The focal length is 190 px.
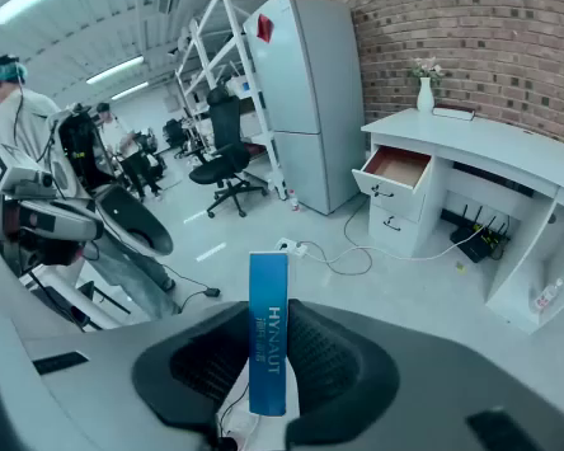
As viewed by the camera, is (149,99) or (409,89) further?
(149,99)

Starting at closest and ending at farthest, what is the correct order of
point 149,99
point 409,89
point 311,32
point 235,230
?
point 311,32 → point 409,89 → point 235,230 → point 149,99

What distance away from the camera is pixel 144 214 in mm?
999

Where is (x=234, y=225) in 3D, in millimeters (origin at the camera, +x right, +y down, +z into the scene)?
(-475, 5, 1877)

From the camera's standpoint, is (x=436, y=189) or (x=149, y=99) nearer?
(x=436, y=189)

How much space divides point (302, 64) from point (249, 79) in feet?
2.008

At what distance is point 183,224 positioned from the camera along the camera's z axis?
82.35 inches

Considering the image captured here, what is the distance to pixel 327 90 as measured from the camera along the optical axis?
1.069 meters

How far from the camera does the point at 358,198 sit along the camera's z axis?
1.793 metres

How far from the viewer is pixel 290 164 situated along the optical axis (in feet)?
5.460

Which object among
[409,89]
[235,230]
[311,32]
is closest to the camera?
[311,32]

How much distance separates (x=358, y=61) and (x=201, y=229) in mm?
2133

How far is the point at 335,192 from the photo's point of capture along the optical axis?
5.206 ft

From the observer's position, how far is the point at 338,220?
5.351ft

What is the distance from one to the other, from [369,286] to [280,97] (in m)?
1.433

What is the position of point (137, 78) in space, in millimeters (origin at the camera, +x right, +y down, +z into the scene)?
(-4189, -4233, 3683)

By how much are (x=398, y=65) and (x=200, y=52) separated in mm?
2240

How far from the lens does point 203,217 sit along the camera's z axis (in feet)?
6.907

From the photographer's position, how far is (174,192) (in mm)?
2951

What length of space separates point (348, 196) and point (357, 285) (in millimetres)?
880

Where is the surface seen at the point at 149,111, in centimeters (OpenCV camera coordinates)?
(-396.4, -336.1, 431.4)

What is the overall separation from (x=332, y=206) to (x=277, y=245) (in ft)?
1.891

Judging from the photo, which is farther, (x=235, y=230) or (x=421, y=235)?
(x=235, y=230)
